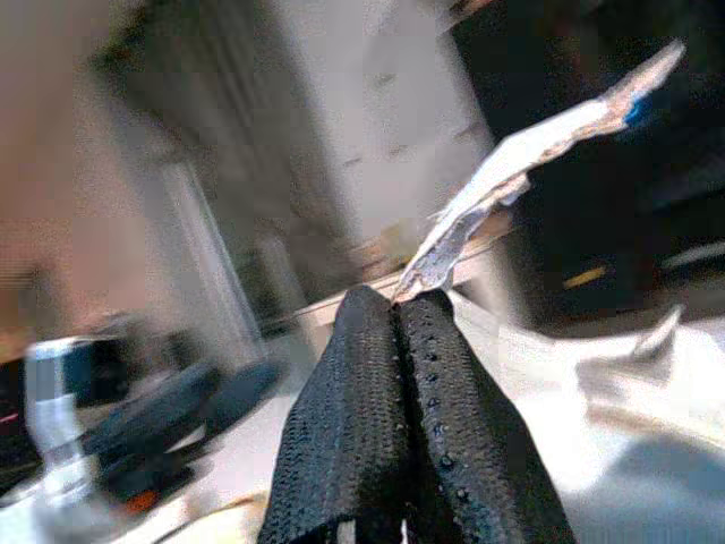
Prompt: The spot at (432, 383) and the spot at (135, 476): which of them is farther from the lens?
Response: spot at (135, 476)

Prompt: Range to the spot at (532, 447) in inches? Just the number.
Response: 2.4

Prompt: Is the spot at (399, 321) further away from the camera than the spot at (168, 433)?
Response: No.

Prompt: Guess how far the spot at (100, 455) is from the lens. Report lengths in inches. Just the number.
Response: 9.3

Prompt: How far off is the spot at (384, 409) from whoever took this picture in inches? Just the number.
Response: 2.4

